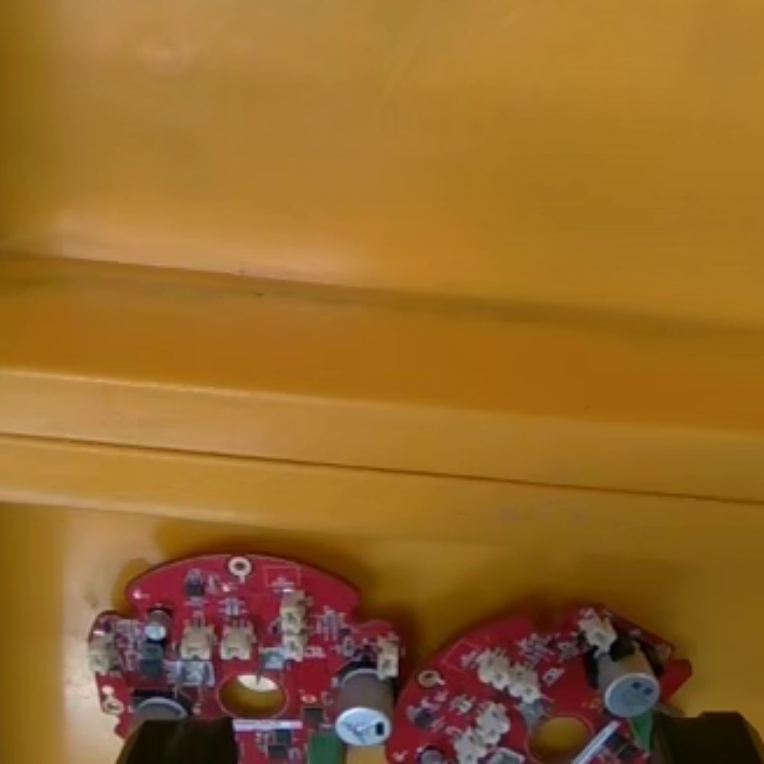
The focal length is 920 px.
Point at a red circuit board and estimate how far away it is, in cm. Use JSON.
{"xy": [292, 639], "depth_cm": 25.6}
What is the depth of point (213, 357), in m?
0.195
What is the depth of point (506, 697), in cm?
26.4
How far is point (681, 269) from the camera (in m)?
0.244
